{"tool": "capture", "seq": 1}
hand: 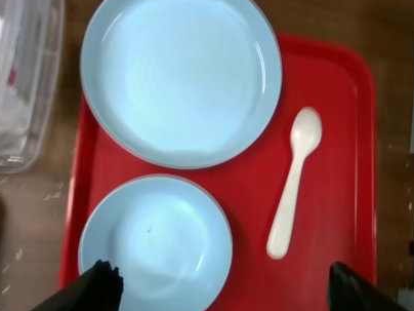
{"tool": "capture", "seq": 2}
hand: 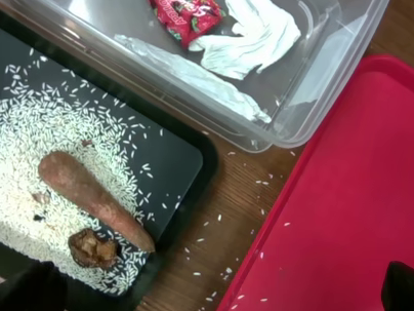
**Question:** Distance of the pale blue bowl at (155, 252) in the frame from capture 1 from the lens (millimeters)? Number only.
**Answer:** 306

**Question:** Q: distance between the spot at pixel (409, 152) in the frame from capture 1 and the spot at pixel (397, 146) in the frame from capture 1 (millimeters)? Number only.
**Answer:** 17

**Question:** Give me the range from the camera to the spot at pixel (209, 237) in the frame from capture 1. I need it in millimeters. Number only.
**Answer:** 303

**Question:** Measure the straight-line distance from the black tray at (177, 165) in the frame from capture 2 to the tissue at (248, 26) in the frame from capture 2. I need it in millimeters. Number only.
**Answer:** 152

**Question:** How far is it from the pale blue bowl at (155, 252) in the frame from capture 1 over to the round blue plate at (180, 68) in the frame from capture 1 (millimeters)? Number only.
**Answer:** 178

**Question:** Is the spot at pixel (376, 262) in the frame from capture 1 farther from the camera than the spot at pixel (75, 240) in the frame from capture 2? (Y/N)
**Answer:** Y

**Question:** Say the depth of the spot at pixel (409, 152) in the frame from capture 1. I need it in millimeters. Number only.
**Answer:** 372

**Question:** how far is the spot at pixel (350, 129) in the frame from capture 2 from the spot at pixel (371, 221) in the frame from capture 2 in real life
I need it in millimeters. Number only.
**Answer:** 101

